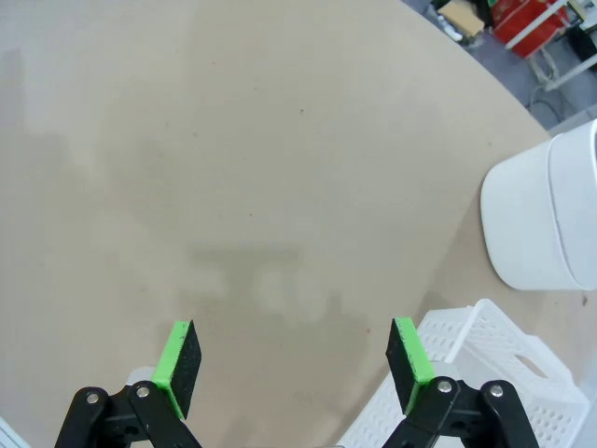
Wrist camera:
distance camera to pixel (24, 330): 204 millimetres
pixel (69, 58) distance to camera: 237 millimetres
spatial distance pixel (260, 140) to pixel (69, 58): 210 millimetres
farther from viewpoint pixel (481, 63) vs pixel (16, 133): pixel (481, 63)
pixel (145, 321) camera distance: 226 millimetres
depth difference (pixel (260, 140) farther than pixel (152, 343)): 35 millimetres
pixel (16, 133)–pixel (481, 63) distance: 1978 millimetres
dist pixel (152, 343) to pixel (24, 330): 119 millimetres
